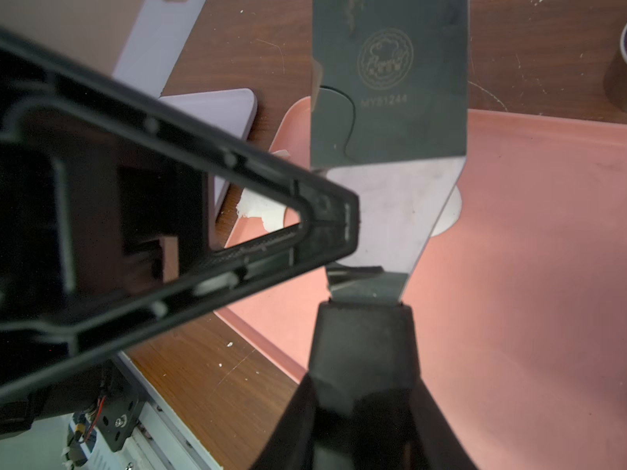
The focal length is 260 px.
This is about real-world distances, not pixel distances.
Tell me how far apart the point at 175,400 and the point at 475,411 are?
0.328 m

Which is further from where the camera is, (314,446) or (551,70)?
(551,70)

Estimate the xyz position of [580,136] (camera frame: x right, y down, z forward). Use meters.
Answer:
(0.214, -0.075, 0.185)

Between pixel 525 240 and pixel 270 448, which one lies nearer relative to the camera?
pixel 270 448

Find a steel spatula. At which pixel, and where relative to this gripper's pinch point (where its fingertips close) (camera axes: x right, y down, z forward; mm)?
(388,122), offset (12, -88, -7)

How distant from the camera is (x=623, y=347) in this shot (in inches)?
5.51

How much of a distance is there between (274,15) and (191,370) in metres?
0.538

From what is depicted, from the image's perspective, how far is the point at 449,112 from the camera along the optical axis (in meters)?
0.081

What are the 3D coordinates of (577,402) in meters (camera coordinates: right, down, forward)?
(0.168, 0.100, 0.145)

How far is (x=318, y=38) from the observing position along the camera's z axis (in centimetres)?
10.0

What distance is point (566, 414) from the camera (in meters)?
0.146

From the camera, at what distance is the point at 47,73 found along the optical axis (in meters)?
0.057

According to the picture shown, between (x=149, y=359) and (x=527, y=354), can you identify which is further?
(x=149, y=359)

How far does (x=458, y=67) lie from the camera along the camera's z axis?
0.080 metres

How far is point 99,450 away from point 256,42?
61.6 cm

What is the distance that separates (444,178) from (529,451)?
19.0 centimetres

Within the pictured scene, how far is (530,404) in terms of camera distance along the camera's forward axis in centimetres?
15.7

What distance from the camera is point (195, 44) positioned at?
606 millimetres
